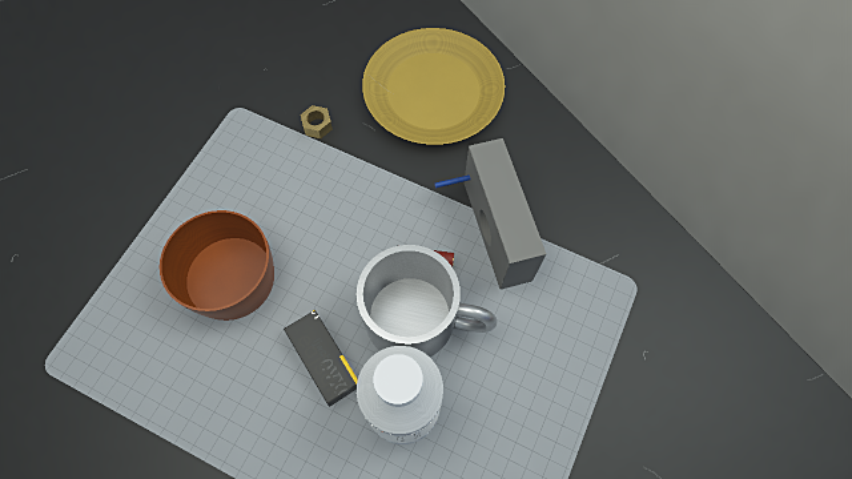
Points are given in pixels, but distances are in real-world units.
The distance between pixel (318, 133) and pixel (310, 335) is 0.194m.
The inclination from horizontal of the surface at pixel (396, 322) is 0 deg.
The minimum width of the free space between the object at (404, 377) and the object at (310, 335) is 0.008m.
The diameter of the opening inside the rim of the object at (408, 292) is 0.066m.
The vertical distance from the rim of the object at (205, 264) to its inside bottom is 0.042m.
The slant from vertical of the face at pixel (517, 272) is 0 deg.
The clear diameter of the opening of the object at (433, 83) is 0.134m.
